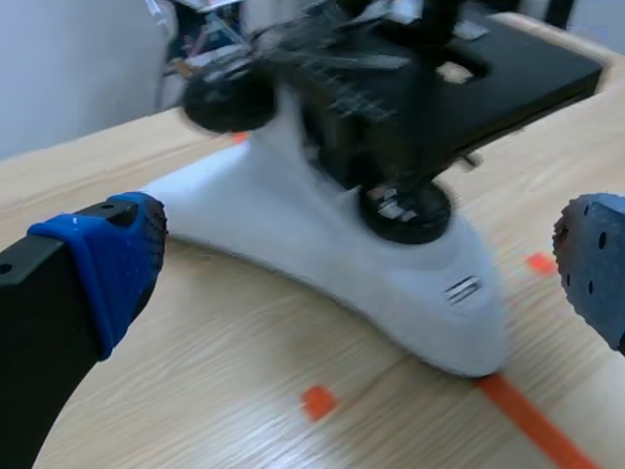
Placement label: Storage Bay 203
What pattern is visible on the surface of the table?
A light wood grain
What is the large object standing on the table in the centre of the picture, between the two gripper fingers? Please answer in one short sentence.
It is a microscope.
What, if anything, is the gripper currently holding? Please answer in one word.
Nothing
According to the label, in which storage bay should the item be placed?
Storage Bay 203
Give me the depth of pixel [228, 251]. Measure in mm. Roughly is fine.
416 mm
